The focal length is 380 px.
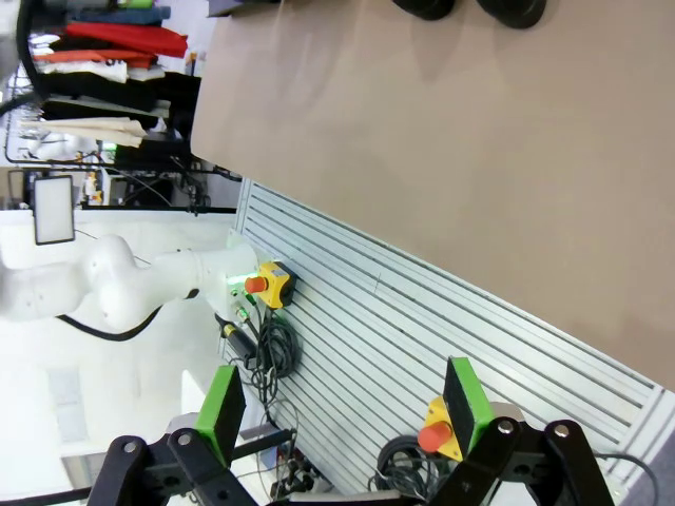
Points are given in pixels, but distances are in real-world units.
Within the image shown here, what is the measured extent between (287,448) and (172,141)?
247.6 centimetres

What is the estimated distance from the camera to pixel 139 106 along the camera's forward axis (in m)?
1.56

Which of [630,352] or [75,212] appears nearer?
[630,352]

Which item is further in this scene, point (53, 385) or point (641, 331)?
point (53, 385)

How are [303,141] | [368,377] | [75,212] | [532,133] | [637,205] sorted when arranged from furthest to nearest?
[75,212], [368,377], [303,141], [532,133], [637,205]

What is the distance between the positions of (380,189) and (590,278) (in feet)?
0.90

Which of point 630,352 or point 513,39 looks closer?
point 630,352

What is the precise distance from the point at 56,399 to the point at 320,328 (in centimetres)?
103.5

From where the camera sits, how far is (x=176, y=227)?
1141mm

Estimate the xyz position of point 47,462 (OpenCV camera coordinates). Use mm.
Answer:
(-1094, 761, 995)

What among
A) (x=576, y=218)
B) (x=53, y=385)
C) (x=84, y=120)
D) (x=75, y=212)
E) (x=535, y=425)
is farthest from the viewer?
(x=84, y=120)

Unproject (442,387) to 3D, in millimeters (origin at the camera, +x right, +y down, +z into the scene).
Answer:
(170, 205, 582)

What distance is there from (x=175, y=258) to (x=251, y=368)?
1.128 feet

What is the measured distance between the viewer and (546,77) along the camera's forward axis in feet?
1.01

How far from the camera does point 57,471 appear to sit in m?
1.01

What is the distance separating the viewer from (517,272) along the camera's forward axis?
355 millimetres

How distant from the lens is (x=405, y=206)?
45.2cm

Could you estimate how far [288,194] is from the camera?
2.031ft

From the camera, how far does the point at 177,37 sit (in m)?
1.56

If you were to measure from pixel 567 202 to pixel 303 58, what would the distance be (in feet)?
1.55

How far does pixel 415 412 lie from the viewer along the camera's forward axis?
0.62m

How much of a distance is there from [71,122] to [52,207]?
85.2cm

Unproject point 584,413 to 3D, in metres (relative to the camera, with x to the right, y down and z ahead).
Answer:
(0.331, 0.205, 0.408)
